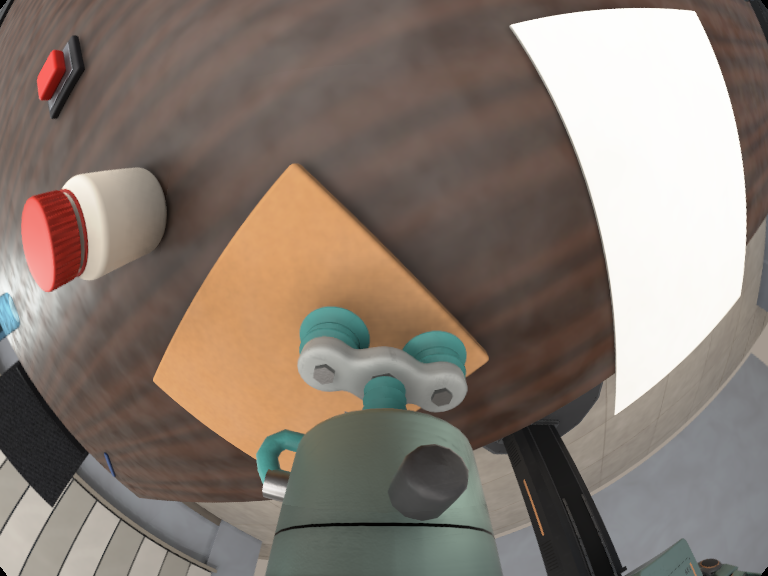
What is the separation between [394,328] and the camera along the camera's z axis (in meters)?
0.157

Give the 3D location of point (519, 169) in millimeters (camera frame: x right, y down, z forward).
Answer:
(74, -64, 134)

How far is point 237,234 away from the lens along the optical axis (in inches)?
5.37

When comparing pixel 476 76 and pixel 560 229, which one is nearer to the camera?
pixel 476 76

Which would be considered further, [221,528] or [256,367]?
[221,528]

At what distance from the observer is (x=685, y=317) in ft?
0.553

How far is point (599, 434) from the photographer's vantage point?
1359 millimetres

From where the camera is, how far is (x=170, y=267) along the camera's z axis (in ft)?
0.509

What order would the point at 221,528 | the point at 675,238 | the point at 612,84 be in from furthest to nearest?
the point at 221,528 > the point at 675,238 > the point at 612,84

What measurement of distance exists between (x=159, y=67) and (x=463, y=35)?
0.613 feet

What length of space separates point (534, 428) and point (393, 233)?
3.385 ft

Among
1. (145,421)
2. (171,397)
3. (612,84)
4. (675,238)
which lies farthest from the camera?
(145,421)

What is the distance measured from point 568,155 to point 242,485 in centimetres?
44.0

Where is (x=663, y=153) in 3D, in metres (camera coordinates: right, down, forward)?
(0.201, -0.096, 0.117)

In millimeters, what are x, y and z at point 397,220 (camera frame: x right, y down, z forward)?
(7, -35, 146)

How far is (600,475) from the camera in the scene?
5.382 ft

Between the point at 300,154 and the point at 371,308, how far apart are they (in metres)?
0.090

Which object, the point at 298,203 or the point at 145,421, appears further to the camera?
the point at 145,421

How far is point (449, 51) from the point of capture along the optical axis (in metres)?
0.110

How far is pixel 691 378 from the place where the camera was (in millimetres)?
1253

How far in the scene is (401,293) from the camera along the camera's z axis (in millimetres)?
149

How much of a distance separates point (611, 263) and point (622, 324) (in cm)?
5.9

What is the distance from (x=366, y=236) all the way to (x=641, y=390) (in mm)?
317
